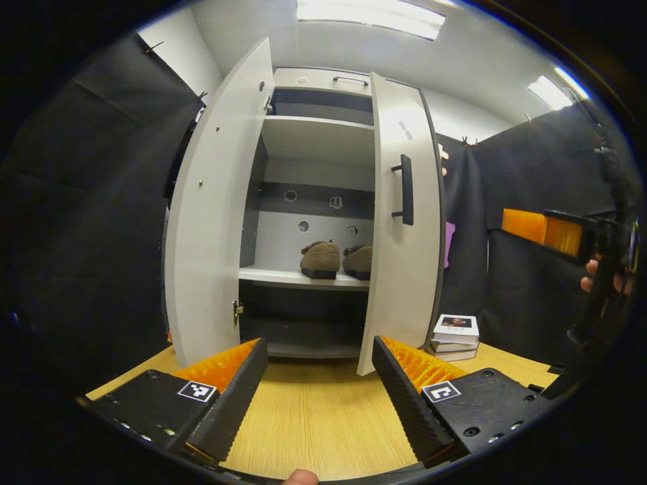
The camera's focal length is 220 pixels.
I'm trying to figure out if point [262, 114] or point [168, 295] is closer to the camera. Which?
Point [168, 295].
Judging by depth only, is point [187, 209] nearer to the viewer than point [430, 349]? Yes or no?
Yes.
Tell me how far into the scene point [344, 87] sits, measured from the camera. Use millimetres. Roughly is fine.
494 mm.
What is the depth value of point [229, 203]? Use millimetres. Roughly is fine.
383 mm.
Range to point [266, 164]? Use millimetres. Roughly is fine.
704 mm.
